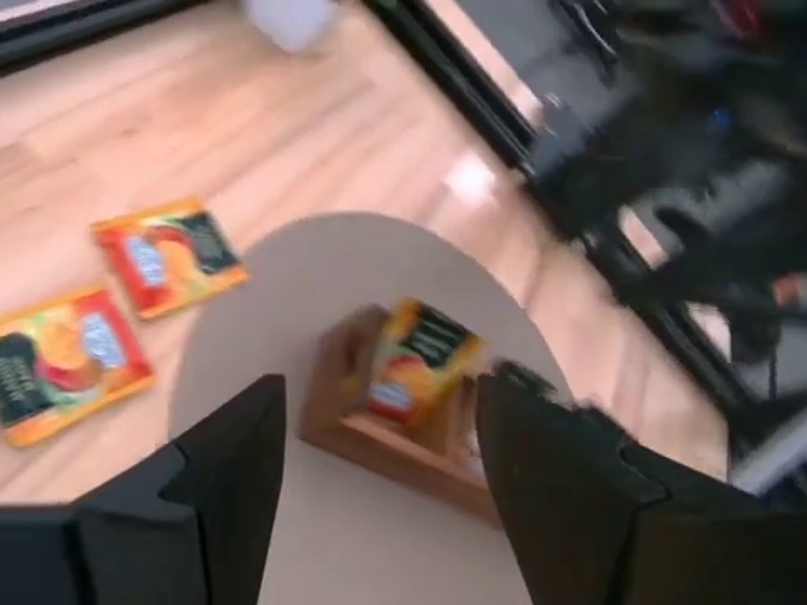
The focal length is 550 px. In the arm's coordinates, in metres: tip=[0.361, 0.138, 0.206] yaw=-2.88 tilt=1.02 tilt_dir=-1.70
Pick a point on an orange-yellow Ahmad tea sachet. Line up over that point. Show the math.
Orange-yellow Ahmad tea sachet: pixel (54, 353)
Where the gripper would land: (126, 542)
Gap right in the picture: about -0.055 m
Gap up in the picture: about 0.083 m
Picture right, in the arm's axes = (cos(yaw), sin(yaw)) = (cos(-2.88), sin(-2.88)) = (-0.966, -0.259)
Picture up, in the arm's axes = (-sin(yaw), cos(yaw)) = (0.259, -0.966)
Move = gap right * picture right + gap up * picture up = -0.055 * (-0.966, -0.259) + 0.083 * (0.259, -0.966) = (0.075, -0.066) m
Goal = tip + move = (0.361, 0.138) + (0.075, -0.066) = (0.436, 0.072) m
Length of the move = sqrt(0.075^2 + (-0.066)^2) = 0.100 m
Lined up to begin with (within 0.02 m)? 0.100 >= 0.02, so no
